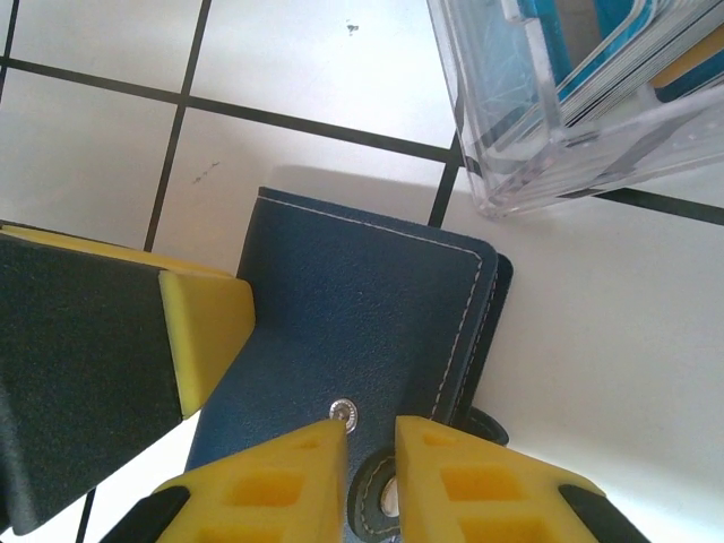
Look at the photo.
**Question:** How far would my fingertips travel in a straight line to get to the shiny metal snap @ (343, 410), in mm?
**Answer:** 25 mm

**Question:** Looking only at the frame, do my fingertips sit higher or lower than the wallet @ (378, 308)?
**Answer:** lower

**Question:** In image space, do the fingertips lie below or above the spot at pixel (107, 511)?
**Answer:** above

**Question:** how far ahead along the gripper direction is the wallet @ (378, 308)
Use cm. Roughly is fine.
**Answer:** 3 cm

